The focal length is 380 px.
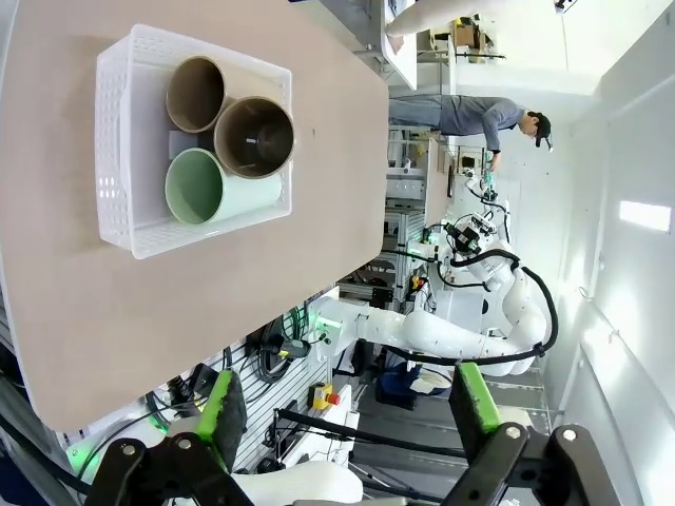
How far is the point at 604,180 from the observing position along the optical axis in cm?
304.0

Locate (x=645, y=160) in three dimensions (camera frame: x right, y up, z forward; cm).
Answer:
(242.9, 76.7, 223.0)

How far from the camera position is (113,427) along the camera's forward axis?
1.600ft

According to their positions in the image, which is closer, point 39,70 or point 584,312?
point 39,70

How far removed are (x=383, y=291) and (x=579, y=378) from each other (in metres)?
2.244

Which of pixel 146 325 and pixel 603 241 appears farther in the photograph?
pixel 603 241

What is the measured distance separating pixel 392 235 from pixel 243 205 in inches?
100.78

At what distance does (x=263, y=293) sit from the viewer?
0.638m

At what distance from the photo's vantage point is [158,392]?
0.579 meters

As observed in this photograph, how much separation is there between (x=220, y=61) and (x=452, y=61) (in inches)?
157.95

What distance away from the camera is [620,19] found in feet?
8.739

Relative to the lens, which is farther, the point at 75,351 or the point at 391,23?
the point at 391,23

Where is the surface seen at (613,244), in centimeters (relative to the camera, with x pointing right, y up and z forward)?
(247.6, 12.8, 280.1)

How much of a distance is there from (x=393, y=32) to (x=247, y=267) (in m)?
1.018

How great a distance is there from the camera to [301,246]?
0.744 m

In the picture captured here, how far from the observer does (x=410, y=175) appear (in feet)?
10.212

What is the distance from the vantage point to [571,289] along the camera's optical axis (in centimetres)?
374.4
